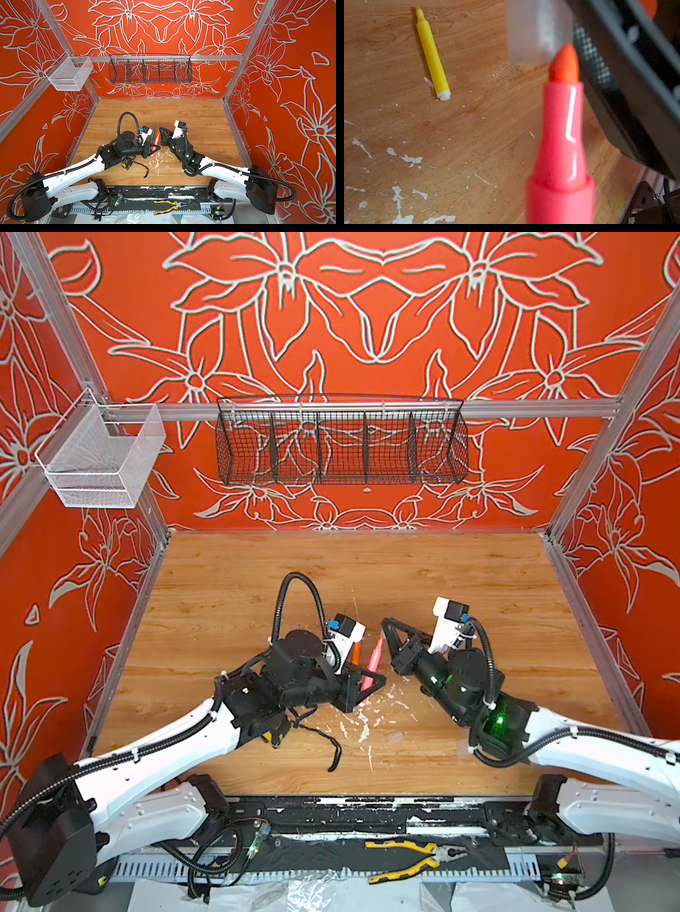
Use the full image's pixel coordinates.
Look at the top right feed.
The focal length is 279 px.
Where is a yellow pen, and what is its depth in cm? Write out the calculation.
Pixel: (432, 58)
Opposite edges: (417, 7), (445, 100)
Size in pixels = sqrt((445 - 417)^2 + (100 - 7)^2) = 97 px
Real size ≈ 12.3 cm
Distance = focal length * real size / size in pixels = 279 * 12.3 / 97 = 35.4 cm
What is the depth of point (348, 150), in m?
0.246
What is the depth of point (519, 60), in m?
0.063
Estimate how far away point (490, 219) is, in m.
0.303
